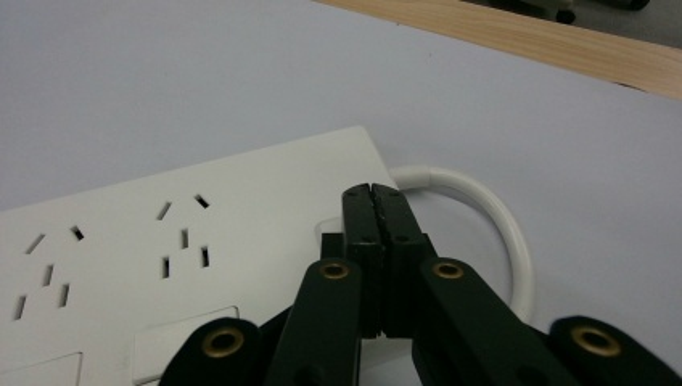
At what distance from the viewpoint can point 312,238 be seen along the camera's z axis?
0.116 metres

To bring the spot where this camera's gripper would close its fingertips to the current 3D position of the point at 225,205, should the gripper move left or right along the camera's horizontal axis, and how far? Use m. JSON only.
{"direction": "left", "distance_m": 0.050}

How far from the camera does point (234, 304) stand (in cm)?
10.4

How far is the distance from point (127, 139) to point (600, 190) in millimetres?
232

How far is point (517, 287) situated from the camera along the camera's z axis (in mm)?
123

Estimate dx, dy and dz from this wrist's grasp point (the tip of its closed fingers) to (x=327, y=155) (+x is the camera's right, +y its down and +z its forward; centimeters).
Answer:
(-1.4, -2.1, 2.6)

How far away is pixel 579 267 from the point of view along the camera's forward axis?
131mm

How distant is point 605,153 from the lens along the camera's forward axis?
165 mm

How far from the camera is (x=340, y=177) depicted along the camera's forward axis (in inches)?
5.17

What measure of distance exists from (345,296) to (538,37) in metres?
0.285

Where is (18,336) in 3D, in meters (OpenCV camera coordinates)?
(-0.094, 0.042, 0.101)

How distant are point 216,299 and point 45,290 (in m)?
0.056

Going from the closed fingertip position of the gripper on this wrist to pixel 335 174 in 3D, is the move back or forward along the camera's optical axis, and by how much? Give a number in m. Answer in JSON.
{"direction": "forward", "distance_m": 0.020}

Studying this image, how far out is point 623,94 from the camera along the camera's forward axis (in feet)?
0.623

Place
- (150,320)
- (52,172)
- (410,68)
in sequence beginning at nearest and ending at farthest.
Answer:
(150,320) < (52,172) < (410,68)

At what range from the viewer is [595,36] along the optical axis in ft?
0.863

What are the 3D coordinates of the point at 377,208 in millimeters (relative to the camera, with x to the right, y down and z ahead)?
(10, 4, 93)

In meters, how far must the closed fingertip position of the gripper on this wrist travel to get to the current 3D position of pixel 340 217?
0.009

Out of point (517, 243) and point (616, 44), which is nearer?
point (517, 243)

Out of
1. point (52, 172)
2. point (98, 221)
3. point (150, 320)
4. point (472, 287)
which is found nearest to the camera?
point (472, 287)

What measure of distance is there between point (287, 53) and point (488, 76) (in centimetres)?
12.5

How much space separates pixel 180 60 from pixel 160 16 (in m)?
0.070

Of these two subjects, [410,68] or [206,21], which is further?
[206,21]

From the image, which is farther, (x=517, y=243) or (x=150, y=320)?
(x=517, y=243)

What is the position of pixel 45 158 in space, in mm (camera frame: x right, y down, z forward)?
(-153, -18, 180)

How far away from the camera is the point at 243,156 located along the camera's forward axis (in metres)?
0.140

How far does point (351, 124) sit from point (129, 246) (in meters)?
0.115
